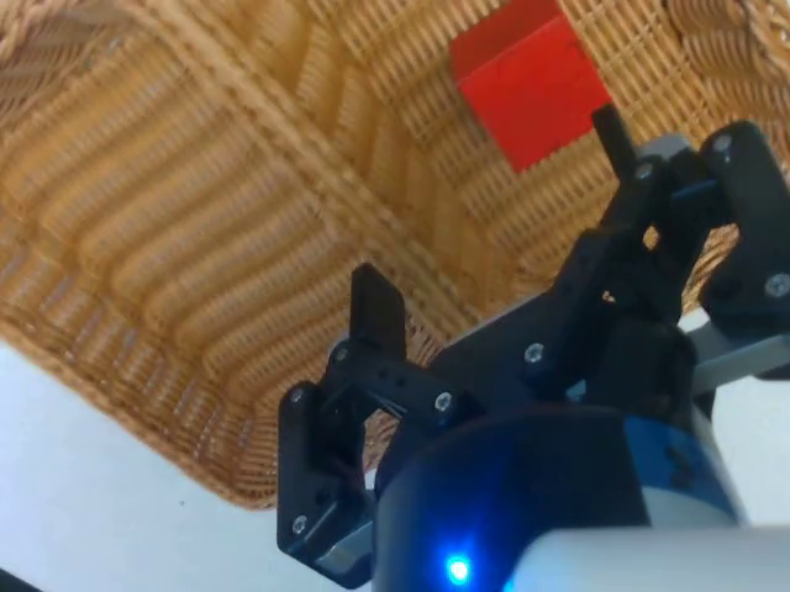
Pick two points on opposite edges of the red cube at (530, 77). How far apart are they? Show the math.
True size ≈ 4.9 cm
Edge pixels: (476, 110), (582, 47)
Apparent size = √((582 - 476)² + (110 - 47)²) = 123 px
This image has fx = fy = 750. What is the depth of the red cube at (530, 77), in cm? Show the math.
Distance = focal length × true size / apparent size = 750 × 4.9 / 123 = 29.9 cm
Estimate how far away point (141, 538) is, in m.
0.599
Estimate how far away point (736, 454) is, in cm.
54.3
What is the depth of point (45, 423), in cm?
51.8
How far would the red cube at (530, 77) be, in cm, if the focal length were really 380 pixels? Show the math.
Distance = focal length × true size / apparent size = 380 × 4.9 / 123 = 15.1 cm
